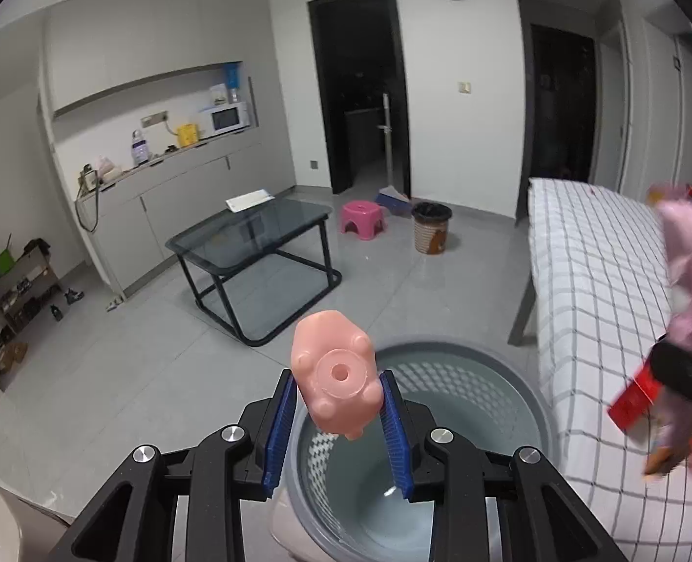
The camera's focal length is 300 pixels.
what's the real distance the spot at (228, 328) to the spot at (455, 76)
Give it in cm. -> About 224.6 cm.
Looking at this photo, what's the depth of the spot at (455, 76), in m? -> I'd estimate 1.715 m.
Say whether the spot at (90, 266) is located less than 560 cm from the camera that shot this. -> yes
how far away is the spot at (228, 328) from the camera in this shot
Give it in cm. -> I'd say 142.0 cm.
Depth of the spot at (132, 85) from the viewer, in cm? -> Estimated at 147.1 cm.
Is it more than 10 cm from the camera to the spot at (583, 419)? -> yes
